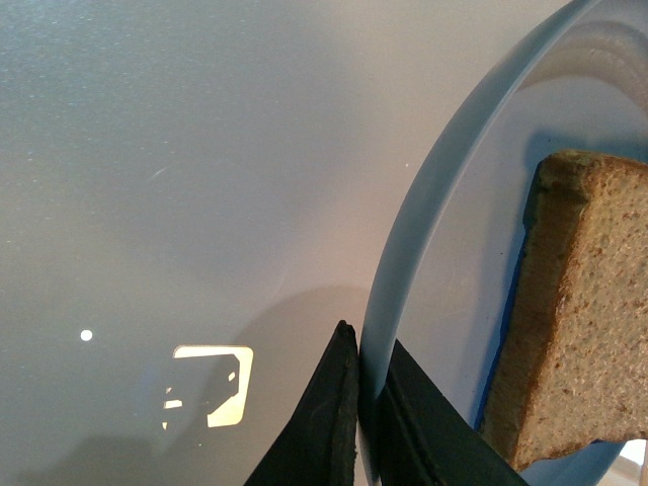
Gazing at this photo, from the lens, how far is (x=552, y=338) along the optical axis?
0.130m

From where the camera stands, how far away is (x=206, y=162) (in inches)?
9.93

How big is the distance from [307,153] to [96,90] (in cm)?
13.8

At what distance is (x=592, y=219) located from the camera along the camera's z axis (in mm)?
123

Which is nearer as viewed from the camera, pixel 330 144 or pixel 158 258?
pixel 158 258

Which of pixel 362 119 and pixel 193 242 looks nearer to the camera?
pixel 193 242

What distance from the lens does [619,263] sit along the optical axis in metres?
0.131

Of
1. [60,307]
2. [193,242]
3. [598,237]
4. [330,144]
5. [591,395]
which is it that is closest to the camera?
[598,237]

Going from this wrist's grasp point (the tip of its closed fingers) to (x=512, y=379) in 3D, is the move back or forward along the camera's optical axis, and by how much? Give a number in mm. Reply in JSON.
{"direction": "forward", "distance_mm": 39}

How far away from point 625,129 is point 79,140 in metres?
0.249

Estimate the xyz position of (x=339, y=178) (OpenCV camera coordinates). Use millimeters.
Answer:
(13, -55, 315)

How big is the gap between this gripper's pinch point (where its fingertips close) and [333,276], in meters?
0.215

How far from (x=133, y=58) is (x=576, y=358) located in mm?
260

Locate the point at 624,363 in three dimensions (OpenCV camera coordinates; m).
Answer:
(0.112, 0.043, 0.150)

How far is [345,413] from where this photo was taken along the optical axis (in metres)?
0.070

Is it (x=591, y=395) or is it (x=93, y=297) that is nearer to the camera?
(x=591, y=395)

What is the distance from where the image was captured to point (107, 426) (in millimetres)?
232

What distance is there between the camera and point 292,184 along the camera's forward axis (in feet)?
0.955

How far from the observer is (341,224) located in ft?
1.047

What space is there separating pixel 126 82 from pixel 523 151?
0.688 ft

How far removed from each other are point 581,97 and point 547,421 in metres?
0.111

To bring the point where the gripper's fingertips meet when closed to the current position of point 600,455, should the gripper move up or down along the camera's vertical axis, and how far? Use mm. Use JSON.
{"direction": "down", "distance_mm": 69}

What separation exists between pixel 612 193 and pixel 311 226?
0.203 metres

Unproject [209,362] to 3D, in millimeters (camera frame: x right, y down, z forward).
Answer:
(-75, 75, 263)

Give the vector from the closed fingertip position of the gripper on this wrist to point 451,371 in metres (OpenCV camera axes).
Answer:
(0.033, 0.019, 0.032)

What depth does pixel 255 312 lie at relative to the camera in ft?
0.919

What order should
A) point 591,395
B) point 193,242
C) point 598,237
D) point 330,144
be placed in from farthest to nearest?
point 330,144 → point 193,242 → point 591,395 → point 598,237
